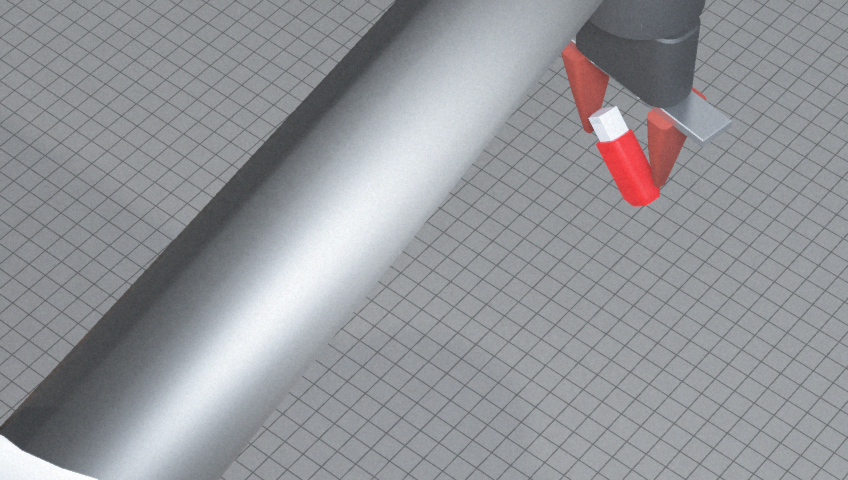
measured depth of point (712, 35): 2.57 m
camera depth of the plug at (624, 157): 1.30 m
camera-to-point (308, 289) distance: 0.83 m
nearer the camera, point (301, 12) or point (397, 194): point (397, 194)
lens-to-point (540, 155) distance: 2.46 m
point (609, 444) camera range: 2.23 m
